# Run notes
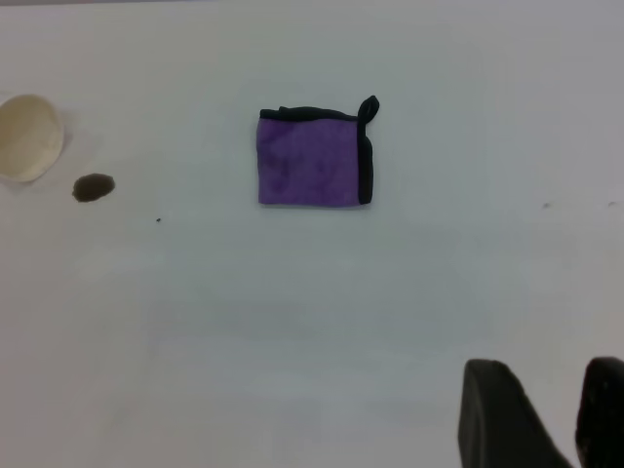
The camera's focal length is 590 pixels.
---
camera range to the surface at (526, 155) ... 59.5 centimeters
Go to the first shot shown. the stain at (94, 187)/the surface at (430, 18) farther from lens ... the surface at (430, 18)
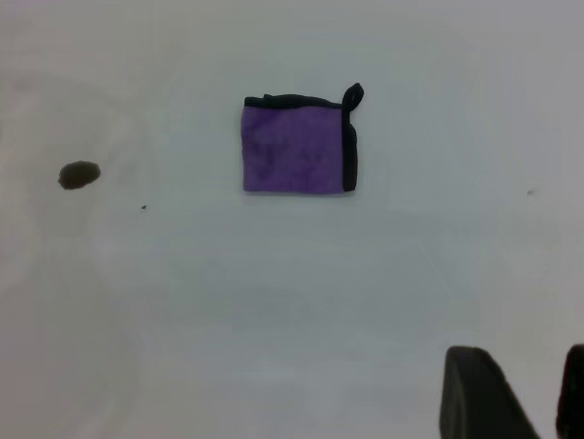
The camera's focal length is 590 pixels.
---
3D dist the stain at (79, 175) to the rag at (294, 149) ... 22.1 centimeters
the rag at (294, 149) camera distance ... 60.2 centimeters
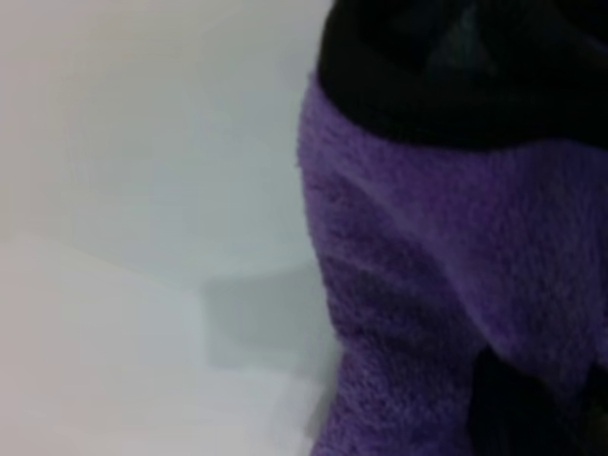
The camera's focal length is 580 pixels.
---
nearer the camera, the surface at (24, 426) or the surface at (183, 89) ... the surface at (183, 89)
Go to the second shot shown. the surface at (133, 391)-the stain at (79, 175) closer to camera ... the surface at (133, 391)
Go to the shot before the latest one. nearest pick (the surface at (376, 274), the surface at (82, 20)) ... the surface at (376, 274)
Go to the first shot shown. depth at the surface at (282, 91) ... 65.8 centimeters
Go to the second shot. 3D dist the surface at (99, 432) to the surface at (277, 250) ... 21.3 centimeters
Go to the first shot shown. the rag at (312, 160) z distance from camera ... 60.3 centimeters
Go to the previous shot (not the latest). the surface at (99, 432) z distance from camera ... 46.8 centimeters
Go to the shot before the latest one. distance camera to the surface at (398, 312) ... 50.8 centimeters
